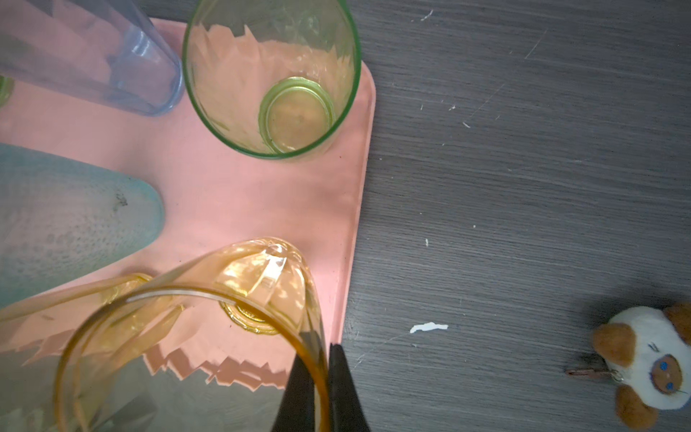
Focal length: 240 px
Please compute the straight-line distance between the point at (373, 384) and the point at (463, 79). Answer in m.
The real-world distance between the point at (373, 384) and the point at (463, 79) is approximately 0.262m.
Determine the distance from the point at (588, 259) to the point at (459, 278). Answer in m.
As the crow flies, the point at (588, 259) to the point at (459, 278) is 0.112m.
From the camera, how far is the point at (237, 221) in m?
In this image, the depth of the point at (237, 221) is roughly 0.210m.
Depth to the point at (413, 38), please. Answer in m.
The range from the camera to the point at (413, 38) is 0.199m.
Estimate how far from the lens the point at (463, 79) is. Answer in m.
The estimated depth of the point at (463, 79) from the camera is 0.201m.
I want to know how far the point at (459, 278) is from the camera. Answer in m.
From where the picture was taken, the point at (459, 278) is about 0.213m away.
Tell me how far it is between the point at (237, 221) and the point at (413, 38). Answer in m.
The distance from the point at (237, 221) to the point at (413, 38) is 0.206m.
